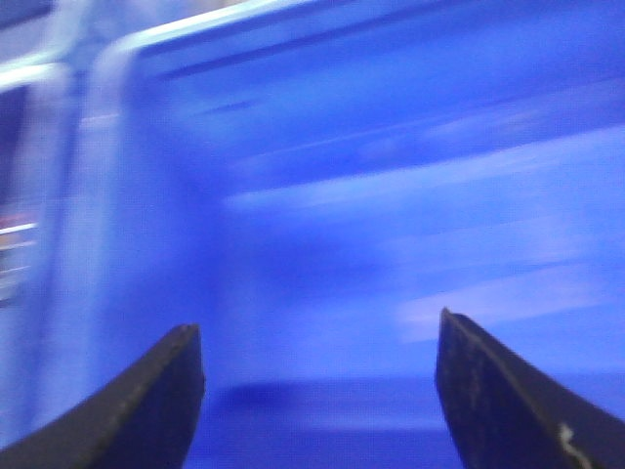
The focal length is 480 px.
**Next, the distance between the surface at (237, 388) and the surface at (100, 279). Roughly is fine.**
15 centimetres

**Distance of the surface at (363, 191) from the lens? Roughly is fine.**
41 centimetres

**Does the surface at (237, 388) or the surface at (100, 279) sit farther from the camera?**
The surface at (237, 388)

